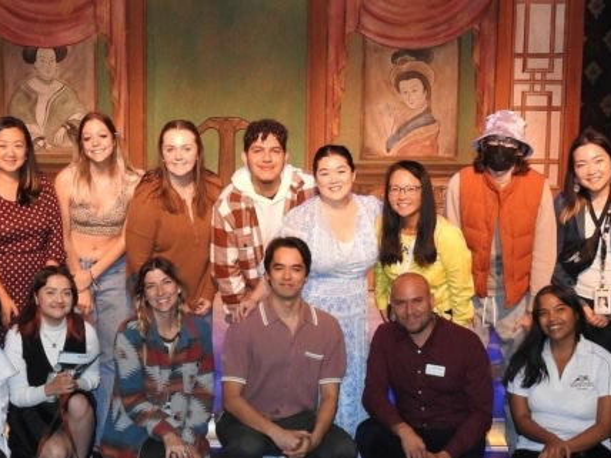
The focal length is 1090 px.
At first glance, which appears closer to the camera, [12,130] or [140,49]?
[12,130]

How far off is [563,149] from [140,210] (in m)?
4.20

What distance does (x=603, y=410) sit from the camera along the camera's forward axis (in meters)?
3.60

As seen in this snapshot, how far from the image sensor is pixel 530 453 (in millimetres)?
3643

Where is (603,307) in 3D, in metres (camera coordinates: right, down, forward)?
(1.04, 0.28, 3.90)

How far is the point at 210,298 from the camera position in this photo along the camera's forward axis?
3.98 metres

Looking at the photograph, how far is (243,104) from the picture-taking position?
7.51m

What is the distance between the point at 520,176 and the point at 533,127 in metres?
3.50

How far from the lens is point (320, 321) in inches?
145

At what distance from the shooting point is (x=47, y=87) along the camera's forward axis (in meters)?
7.31

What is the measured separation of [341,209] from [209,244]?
0.50 meters

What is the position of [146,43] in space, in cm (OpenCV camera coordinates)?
(-109, -127, 740)

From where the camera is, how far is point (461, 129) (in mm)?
7416

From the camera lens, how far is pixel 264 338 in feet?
11.9

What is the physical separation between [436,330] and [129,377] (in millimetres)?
1036

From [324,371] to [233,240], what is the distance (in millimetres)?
570

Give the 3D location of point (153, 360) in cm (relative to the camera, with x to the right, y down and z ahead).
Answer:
(-51, 44, 362)

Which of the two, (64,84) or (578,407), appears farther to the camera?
(64,84)

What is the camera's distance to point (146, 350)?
362 cm

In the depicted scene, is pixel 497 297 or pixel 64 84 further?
pixel 64 84

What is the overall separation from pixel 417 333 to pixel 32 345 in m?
1.30
